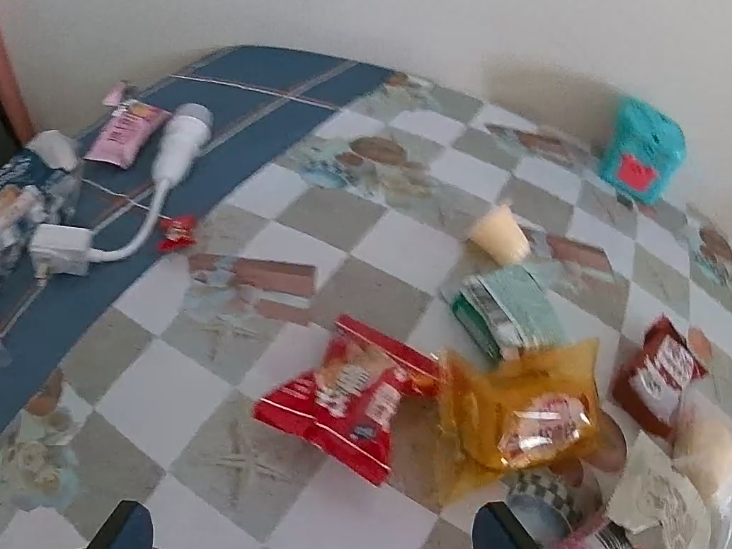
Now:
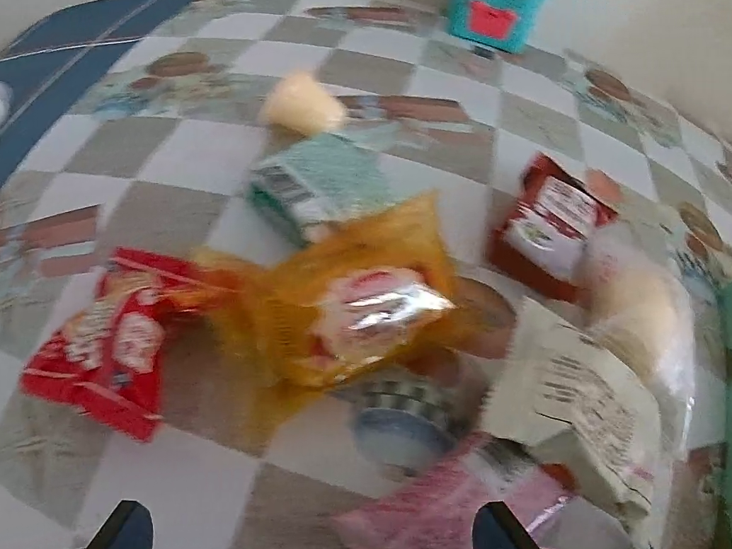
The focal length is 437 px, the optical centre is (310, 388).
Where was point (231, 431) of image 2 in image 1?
[419, 489]
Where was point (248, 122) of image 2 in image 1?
[446, 231]
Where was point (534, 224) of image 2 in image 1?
[651, 375]
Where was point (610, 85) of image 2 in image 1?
[718, 245]
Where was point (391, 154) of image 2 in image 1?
[554, 291]
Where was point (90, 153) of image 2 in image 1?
[303, 212]
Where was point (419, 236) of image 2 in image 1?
[582, 374]
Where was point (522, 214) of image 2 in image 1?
[645, 365]
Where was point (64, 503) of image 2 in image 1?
[259, 518]
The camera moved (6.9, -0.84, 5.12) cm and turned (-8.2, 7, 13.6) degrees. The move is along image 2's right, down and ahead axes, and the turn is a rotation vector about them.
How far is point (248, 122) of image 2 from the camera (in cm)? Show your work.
Match in image 1: (446, 231)
Lens distortion: too large to triangulate
Depth ~ 23.6 cm
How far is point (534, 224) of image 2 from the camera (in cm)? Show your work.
Match in image 1: (651, 375)
Lens distortion: too large to triangulate
Depth ~ 17.8 cm
